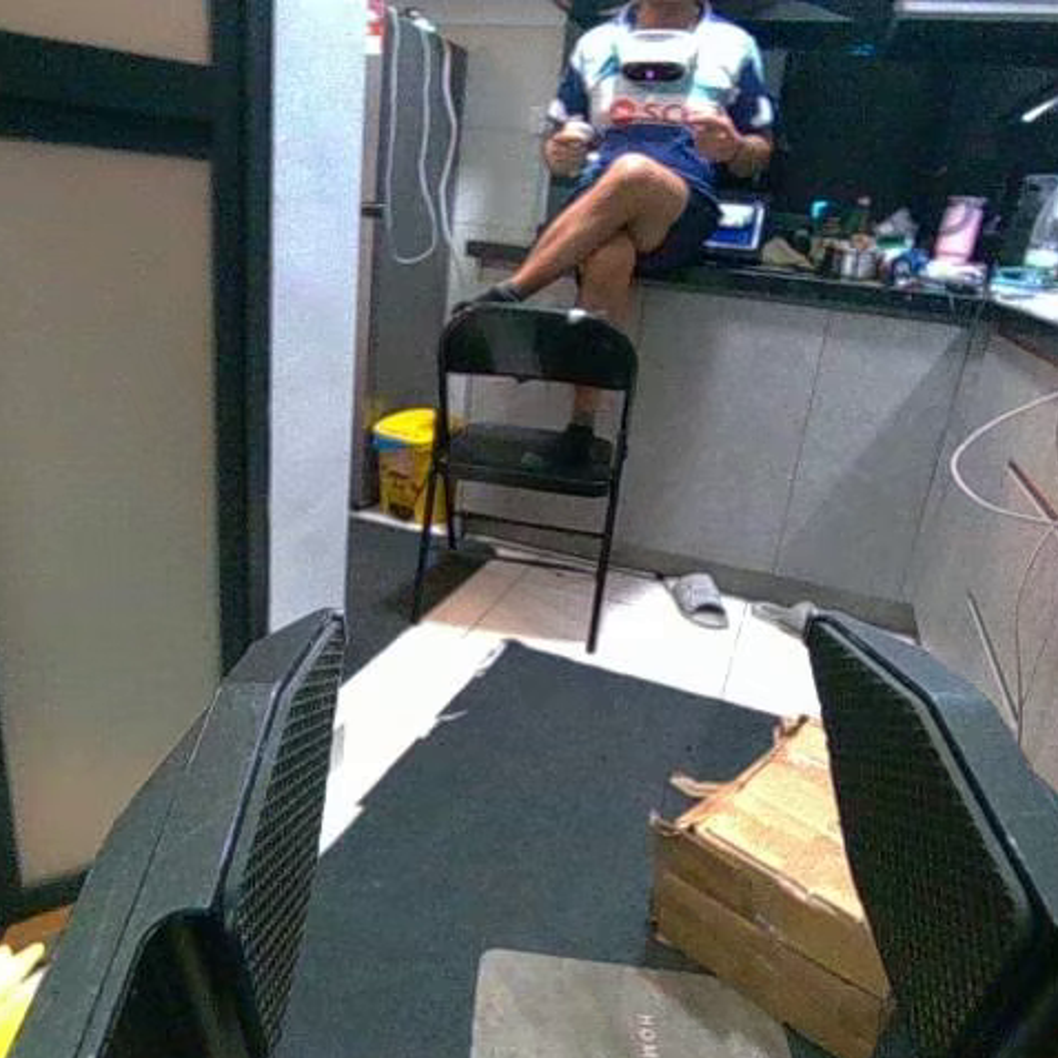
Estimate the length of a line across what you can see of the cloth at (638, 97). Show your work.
Physical size ≈ 45.0 cm
Opposite edges: (559, 89), (775, 112)
Size in the image = √((775 - 559)² + (112 - 89)²) = 217 px
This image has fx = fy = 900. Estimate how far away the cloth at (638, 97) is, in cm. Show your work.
Depth = focal length · physical size / size in the image = 900 · 45.0 / 217 = 186.6 cm
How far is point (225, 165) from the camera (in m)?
0.913
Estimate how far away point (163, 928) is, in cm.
6.2
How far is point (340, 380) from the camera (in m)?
1.146
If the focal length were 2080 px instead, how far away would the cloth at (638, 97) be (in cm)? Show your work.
Depth = focal length · physical size / size in the image = 2080 · 45.0 / 217 = 431.3 cm
